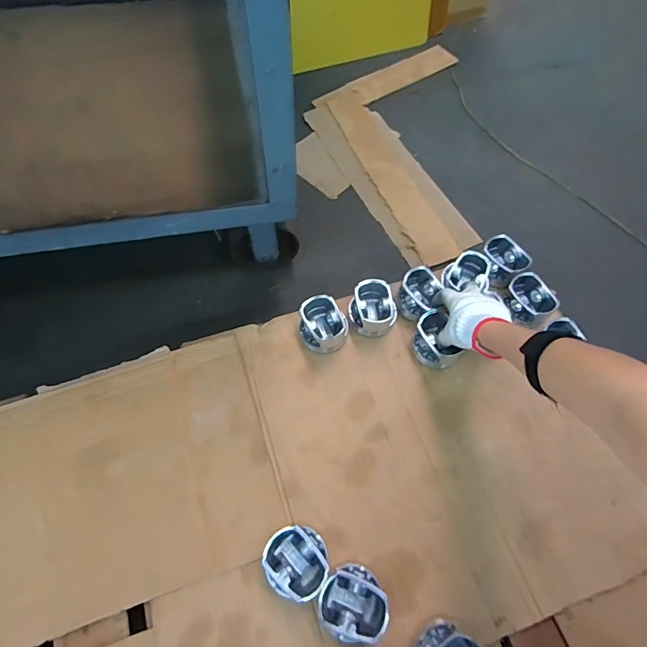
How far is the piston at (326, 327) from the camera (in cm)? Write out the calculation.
Edge pixels: (324, 294), (324, 353)
Actual span ≈ 9.2 cm
Apparent span = 353 − 294 = 59 px
Focal length ≈ 410 px
Depth = focal length × actual span / apparent span = 410 × 9.2 / 59 = 63.9 cm
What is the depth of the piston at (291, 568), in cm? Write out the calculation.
Edge pixels: (296, 524), (296, 603)
Actual span ≈ 9.4 cm
Apparent span = 603 − 524 = 79 px
Depth = focal length × actual span / apparent span = 410 × 9.4 / 79 = 48.8 cm
